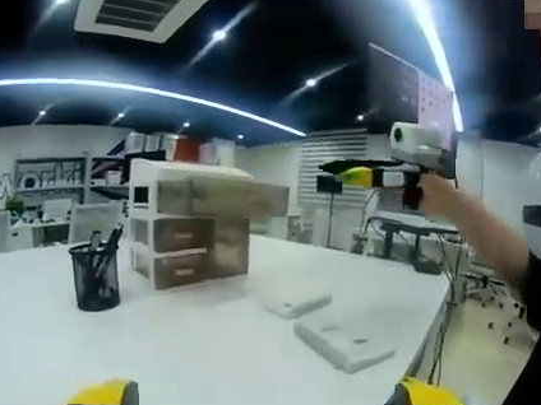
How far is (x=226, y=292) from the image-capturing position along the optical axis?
0.480 metres

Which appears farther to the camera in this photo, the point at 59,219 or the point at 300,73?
the point at 300,73

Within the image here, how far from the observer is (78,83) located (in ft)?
8.864

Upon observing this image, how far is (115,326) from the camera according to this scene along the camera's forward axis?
0.976 ft

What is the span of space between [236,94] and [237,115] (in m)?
0.939

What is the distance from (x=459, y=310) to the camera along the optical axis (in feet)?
7.444

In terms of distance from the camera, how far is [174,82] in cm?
357.0

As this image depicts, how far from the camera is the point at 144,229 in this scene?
0.481 meters

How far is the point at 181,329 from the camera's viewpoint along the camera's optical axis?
0.316 m

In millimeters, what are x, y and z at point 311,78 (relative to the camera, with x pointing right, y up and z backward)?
(582, 1817, -3561)

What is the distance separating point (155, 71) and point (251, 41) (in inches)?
56.16

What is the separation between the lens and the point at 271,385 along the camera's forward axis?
213 millimetres

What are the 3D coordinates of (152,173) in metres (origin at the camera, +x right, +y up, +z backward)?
(-0.211, 0.059, -0.454)

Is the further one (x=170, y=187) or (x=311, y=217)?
(x=311, y=217)

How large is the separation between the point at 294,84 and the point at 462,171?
3.073 meters

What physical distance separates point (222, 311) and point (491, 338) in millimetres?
2538

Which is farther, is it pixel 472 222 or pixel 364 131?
pixel 364 131

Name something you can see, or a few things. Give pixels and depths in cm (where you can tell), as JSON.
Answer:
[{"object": "white tabletop", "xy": [211, 355], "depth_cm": 25.8}, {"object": "black mesh cup", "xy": [96, 278]}]
